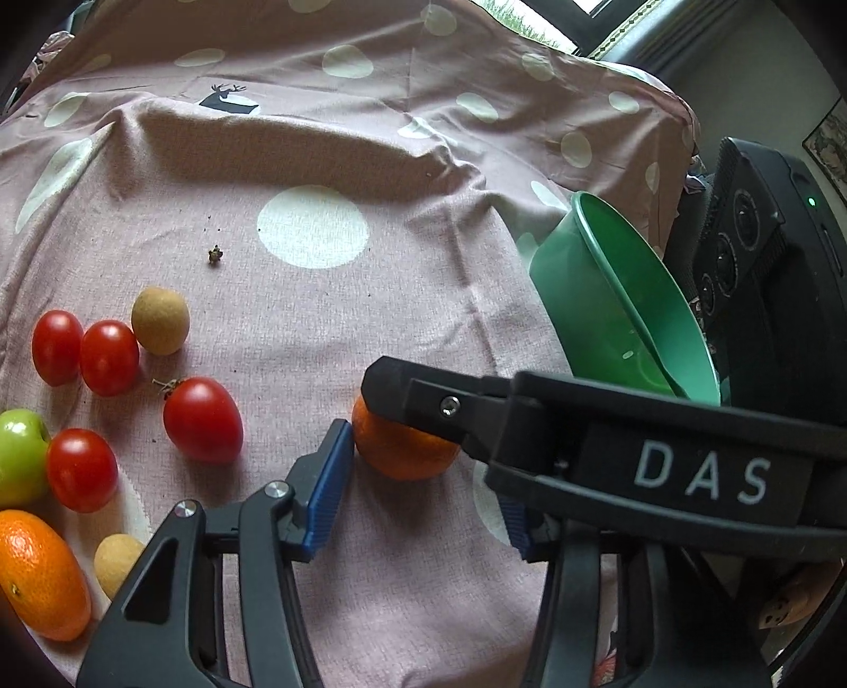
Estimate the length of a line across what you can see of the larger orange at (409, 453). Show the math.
True span ≈ 3.6 cm
Endpoints: (352, 424), (443, 471)
Apparent span = √((443 − 352)² + (471 − 424)²) = 102 px
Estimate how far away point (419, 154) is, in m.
0.204
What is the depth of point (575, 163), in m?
0.445
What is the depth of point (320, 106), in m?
0.233
